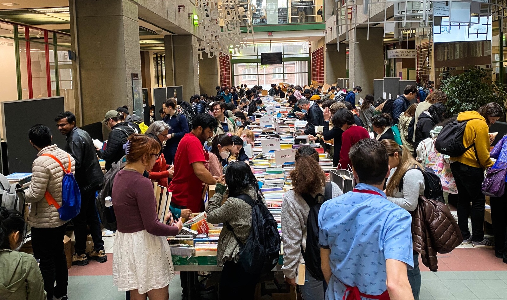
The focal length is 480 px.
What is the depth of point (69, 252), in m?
5.375
